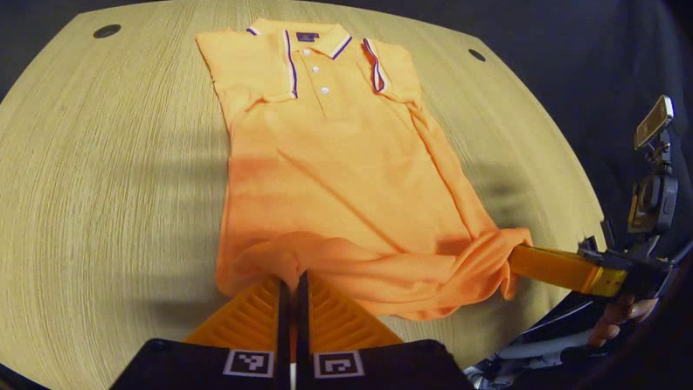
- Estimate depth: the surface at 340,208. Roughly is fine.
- Maybe 26 centimetres.
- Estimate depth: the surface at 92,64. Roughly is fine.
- Maybe 24 centimetres.
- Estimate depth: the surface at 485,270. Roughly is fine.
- Maybe 23 centimetres.
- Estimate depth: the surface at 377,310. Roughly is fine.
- Maybe 20 centimetres.
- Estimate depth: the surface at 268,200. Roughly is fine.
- Maybe 24 centimetres.
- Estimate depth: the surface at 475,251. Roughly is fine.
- Maybe 24 centimetres.
